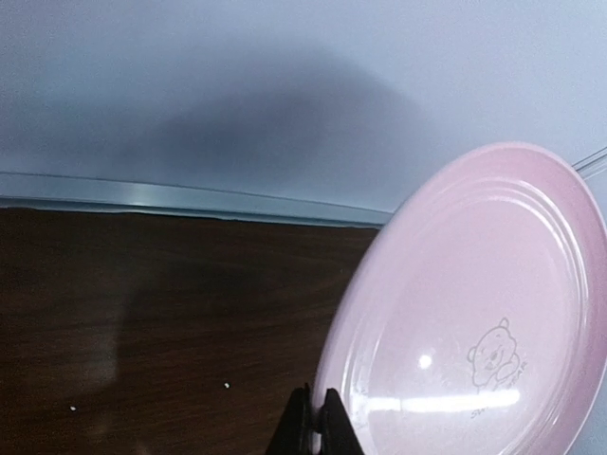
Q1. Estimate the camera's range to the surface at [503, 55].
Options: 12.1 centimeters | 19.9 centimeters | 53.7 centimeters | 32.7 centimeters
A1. 19.9 centimeters

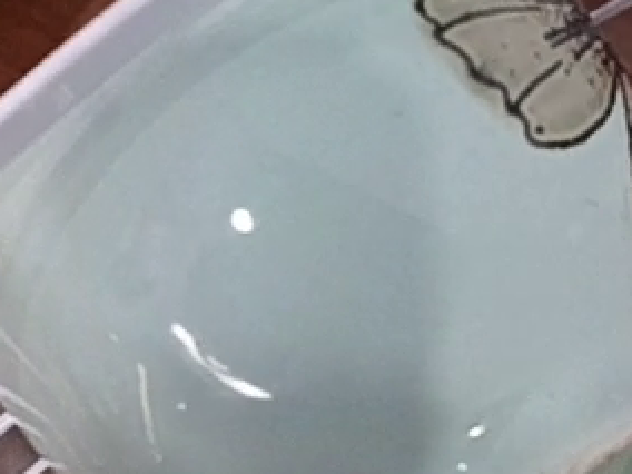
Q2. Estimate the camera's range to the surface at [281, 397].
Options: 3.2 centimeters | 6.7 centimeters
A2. 6.7 centimeters

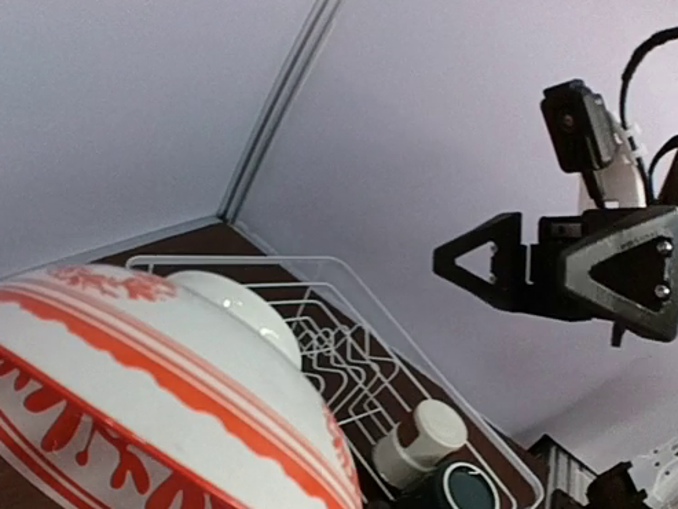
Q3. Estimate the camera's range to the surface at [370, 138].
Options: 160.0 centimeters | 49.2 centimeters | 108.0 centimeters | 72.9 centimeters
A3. 72.9 centimeters

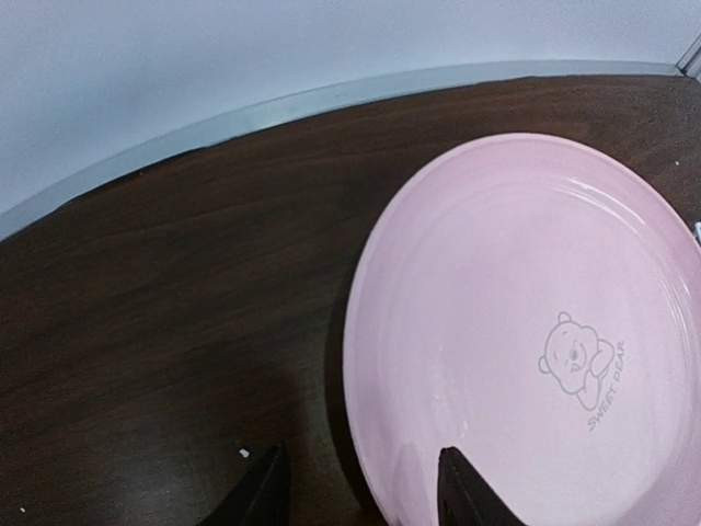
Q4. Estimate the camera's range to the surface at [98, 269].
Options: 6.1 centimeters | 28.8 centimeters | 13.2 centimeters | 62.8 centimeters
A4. 13.2 centimeters

